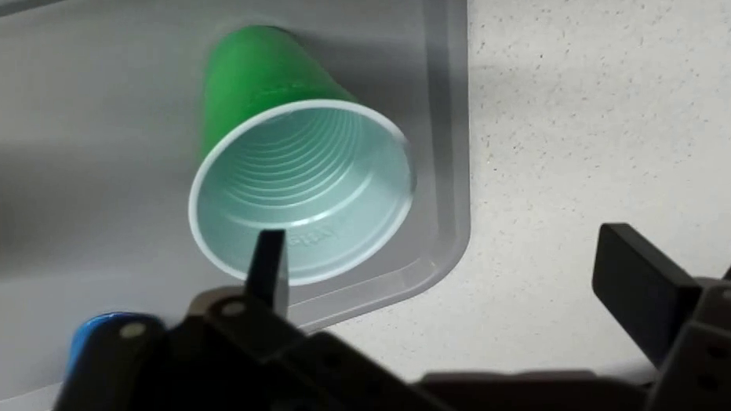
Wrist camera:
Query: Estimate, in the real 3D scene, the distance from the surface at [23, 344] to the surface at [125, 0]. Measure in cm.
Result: 25.8
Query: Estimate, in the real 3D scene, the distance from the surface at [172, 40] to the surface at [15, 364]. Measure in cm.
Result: 26.9
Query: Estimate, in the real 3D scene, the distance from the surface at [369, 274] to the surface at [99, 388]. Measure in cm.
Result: 36.8
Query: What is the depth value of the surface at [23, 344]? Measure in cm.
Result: 38.7
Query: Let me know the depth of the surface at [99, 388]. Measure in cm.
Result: 9.0
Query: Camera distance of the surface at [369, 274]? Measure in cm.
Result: 45.4
